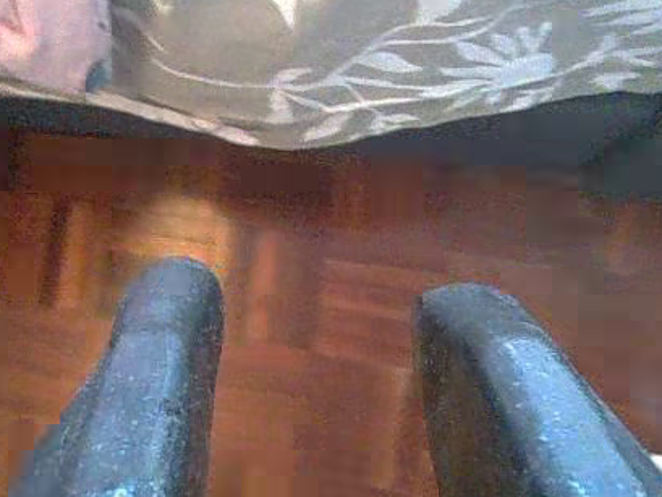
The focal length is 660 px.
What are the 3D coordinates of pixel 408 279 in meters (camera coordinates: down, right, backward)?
(0.034, 0.082, -0.718)

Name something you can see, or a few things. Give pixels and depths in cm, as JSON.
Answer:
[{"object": "parquet floor", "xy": [285, 287], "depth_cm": 72.4}]

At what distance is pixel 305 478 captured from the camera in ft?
2.301

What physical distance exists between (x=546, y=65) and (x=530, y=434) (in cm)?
36.1

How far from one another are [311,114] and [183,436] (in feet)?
1.211

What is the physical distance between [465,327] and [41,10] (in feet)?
1.103

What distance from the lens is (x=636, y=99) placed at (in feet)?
1.462

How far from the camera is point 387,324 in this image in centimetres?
71.4

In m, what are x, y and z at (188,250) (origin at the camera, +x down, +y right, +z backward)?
(0.002, -0.166, -0.742)

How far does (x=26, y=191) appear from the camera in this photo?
2.562 feet

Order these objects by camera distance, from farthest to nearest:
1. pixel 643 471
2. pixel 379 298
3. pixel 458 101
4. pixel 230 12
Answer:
pixel 379 298
pixel 458 101
pixel 230 12
pixel 643 471

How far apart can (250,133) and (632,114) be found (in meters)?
0.261

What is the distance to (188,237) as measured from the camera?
0.743 metres

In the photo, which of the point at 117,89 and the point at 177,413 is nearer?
the point at 177,413

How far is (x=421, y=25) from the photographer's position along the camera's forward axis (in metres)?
0.347

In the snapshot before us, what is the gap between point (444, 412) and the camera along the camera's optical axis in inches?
3.52

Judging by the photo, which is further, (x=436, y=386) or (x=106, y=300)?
(x=106, y=300)

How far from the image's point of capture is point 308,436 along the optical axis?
0.706m
